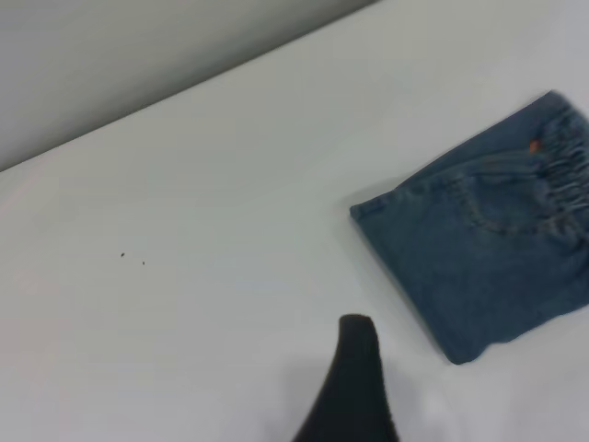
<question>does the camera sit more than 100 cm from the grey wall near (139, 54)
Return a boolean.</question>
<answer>False</answer>
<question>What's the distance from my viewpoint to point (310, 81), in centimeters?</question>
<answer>Maybe 62.6 cm.</answer>
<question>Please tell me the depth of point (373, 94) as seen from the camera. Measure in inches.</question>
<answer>I'd estimate 24.0 in.</answer>
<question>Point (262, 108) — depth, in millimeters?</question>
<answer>Maybe 620 mm.</answer>
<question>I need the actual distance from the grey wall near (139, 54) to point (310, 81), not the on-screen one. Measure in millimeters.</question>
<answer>197 mm or so.</answer>
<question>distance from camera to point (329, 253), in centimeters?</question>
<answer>The depth is 54.6 cm.</answer>
